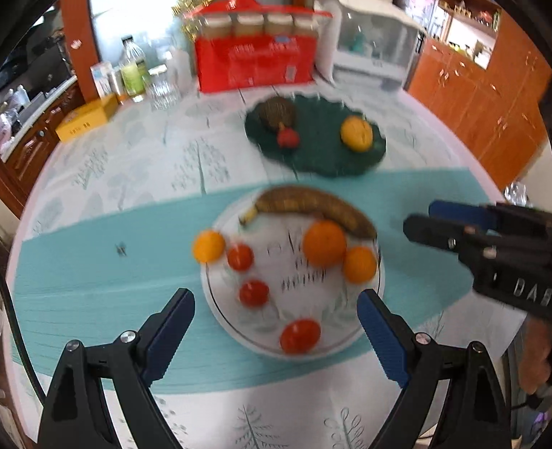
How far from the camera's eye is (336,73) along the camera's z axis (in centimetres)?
47.5

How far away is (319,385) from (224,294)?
13.0 cm

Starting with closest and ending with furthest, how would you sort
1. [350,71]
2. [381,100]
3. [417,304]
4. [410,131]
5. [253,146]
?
[417,304] → [253,146] → [410,131] → [350,71] → [381,100]

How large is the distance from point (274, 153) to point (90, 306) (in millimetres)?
313

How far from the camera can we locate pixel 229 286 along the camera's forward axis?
0.699 feet

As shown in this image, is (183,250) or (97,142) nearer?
(183,250)

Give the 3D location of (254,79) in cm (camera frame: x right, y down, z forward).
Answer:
(-4.9, -34.4, 44.0)

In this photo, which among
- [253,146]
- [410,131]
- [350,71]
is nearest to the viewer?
[253,146]

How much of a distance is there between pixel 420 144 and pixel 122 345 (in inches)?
21.92

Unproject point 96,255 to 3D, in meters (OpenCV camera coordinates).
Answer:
(-0.232, 0.038, 0.214)

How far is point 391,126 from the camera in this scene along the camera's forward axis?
0.417 meters

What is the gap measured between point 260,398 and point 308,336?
0.249 ft

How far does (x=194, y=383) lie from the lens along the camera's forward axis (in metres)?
0.156

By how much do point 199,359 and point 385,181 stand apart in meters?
0.343

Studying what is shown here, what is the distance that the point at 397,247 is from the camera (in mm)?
250

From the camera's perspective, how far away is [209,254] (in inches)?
8.17

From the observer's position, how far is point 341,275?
0.745ft

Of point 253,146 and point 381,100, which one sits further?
point 381,100

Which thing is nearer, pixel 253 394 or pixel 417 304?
pixel 253 394

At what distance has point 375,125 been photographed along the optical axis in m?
0.357

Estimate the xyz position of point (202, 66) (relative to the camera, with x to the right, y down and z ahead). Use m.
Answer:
(-0.160, -0.348, 0.374)

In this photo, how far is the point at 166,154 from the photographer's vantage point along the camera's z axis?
318 mm

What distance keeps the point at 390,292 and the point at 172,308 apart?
22.3cm
